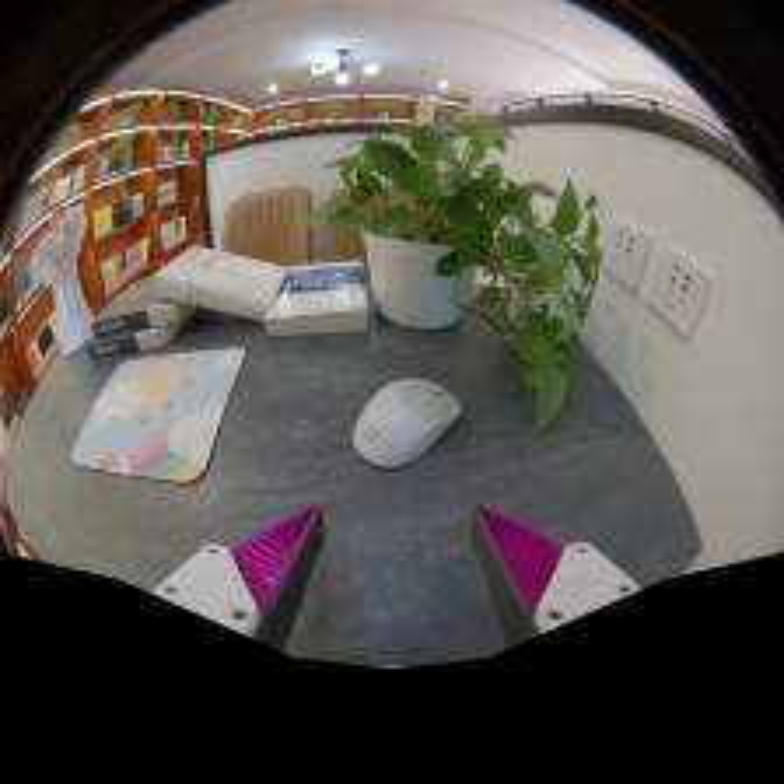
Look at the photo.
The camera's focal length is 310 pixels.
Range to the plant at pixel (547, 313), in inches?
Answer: 12.3 inches
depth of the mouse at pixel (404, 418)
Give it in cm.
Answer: 24.8 centimetres
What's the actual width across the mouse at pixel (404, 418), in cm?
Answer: 6.2 centimetres
